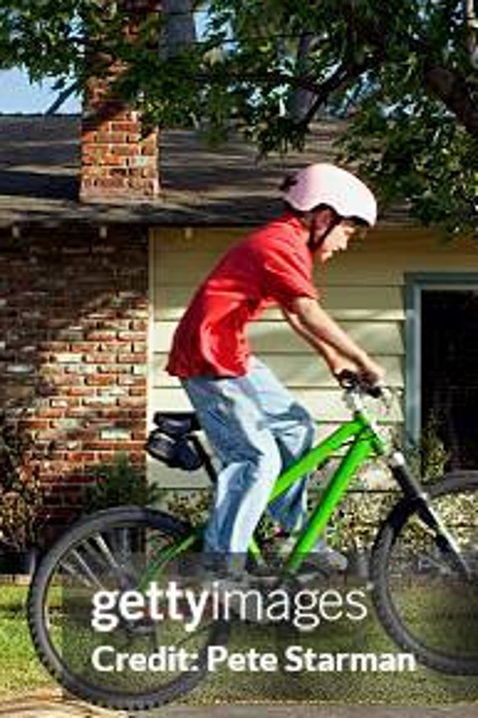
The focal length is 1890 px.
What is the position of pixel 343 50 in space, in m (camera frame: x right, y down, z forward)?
(0.63, -1.86, 11.39)

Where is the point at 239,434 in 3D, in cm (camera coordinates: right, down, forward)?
(0, 28, 695)

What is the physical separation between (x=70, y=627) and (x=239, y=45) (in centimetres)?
728

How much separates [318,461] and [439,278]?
33.5 ft

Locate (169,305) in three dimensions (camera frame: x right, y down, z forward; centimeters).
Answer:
(-62, -48, 1693)

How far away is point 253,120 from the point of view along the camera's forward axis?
537 inches

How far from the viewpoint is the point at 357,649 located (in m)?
7.11

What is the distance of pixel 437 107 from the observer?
14.0 m

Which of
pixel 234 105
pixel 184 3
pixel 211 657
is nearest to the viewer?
pixel 211 657

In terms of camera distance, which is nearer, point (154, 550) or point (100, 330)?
point (154, 550)

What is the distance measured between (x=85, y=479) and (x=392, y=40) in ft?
21.7

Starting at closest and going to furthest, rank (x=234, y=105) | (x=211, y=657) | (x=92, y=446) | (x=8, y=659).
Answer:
(x=211, y=657) → (x=8, y=659) → (x=234, y=105) → (x=92, y=446)

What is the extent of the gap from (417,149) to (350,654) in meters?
7.66

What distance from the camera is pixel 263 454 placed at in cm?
696

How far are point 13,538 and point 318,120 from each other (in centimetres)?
774

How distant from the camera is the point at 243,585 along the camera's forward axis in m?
6.97

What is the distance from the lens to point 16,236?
16673 millimetres

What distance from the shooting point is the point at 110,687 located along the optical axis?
713cm

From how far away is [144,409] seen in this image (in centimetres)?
1681

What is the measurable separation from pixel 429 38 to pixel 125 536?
16.7ft

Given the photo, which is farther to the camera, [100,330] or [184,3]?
[184,3]

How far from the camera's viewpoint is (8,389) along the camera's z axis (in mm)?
16769
